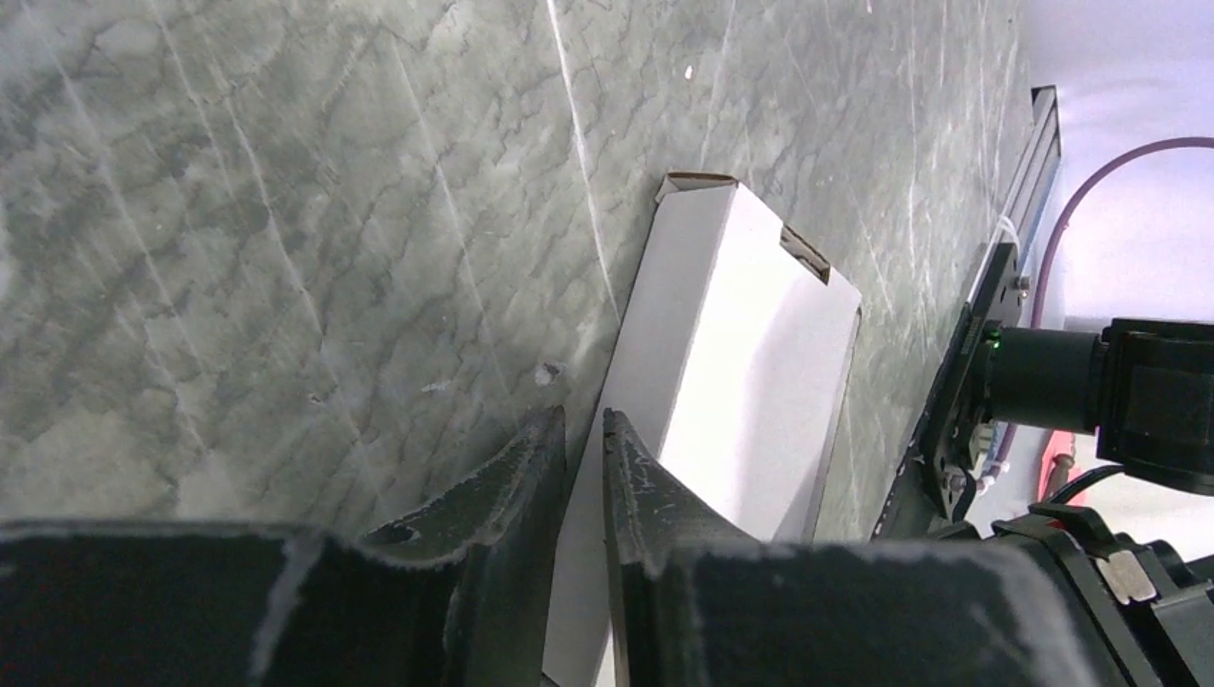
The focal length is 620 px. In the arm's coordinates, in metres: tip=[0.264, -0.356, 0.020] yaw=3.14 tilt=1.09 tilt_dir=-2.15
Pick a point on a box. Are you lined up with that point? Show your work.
Box: at (730, 364)
Where the gripper would land, going straight down: (558, 415)
Error right in the image ~ 0.036 m
Error up in the image ~ 0.013 m
Image right, in the arm's axes = (cos(yaw), sin(yaw)) = (cos(3.14), sin(3.14)) = (-1.000, 0.002)
Image up, in the arm's axes = (-sin(yaw), cos(yaw)) = (-0.002, -1.000)
Move = error right * image right + error up * image up = 0.036 * (-1.000, 0.002) + 0.013 * (-0.002, -1.000) = (-0.036, -0.013) m
Target = tip + move = (0.264, -0.356) + (-0.036, -0.013) = (0.228, -0.369) m
Length of the move = sqrt((-0.036)**2 + (-0.013)**2) = 0.038 m
Lined up (within 0.02 m)? 0.038 >= 0.02, so no
